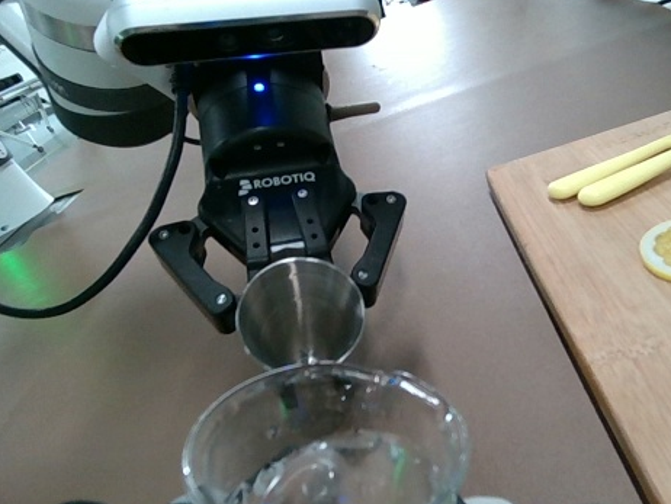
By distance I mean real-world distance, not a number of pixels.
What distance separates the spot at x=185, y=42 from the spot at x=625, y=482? About 24.6 cm
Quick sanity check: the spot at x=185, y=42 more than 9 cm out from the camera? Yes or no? Yes
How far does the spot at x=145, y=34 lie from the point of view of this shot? About 21.5 cm
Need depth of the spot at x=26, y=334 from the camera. About 56.6 cm
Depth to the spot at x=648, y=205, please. About 32.9 cm
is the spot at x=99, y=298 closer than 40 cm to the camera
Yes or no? No
